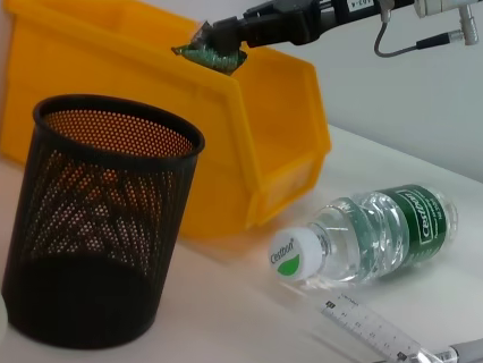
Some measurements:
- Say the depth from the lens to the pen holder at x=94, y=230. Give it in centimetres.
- Close to 33 centimetres.
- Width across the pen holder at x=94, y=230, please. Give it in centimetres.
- I'd estimate 8 centimetres.
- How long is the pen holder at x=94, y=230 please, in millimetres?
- 130 millimetres.
